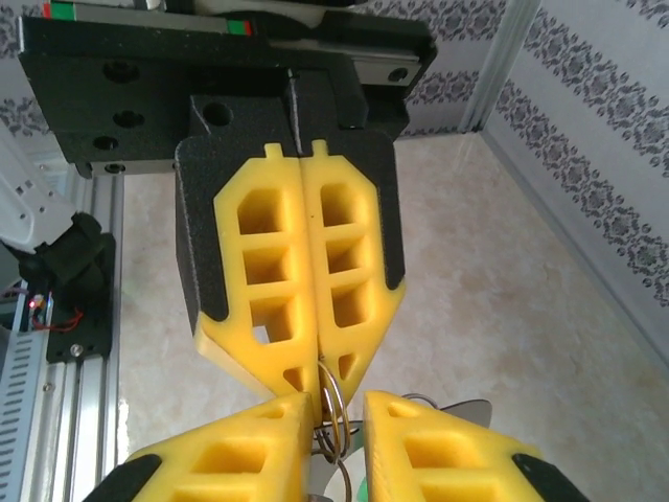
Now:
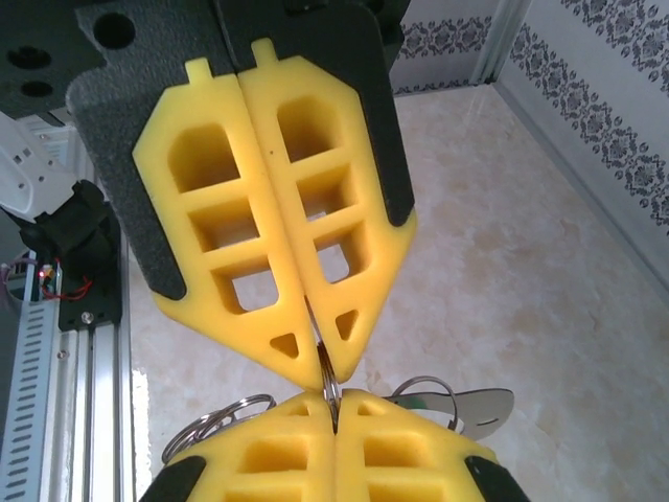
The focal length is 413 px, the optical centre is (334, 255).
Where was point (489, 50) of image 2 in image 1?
[476, 101]
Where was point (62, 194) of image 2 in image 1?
[61, 224]
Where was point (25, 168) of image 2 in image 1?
[27, 199]
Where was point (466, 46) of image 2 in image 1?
[455, 96]
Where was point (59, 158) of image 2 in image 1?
[57, 189]
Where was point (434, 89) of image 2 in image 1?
[424, 134]
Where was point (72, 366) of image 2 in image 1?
[57, 399]
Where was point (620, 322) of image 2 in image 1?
[600, 367]
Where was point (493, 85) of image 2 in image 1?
[480, 133]
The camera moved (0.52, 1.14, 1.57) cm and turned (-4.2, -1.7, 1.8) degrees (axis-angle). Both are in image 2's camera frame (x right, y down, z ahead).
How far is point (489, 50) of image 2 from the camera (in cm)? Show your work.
Same point in image 1: (476, 101)
Lens distortion: small
With the camera's turn undone = (476, 101) rotated by (4.2, 1.7, -1.8) degrees = (489, 59)
Disparity in y = 59 - 50 = 9 px, too small to triangulate
Estimated depth ~ 83.6 cm
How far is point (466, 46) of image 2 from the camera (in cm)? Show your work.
Same point in image 1: (455, 96)
Lens distortion: small
With the camera's turn undone = (455, 96) rotated by (4.2, 1.7, -1.8) degrees = (467, 54)
Disparity in y = 54 - 46 = 8 px, too small to triangulate
Estimated depth ~ 82.7 cm
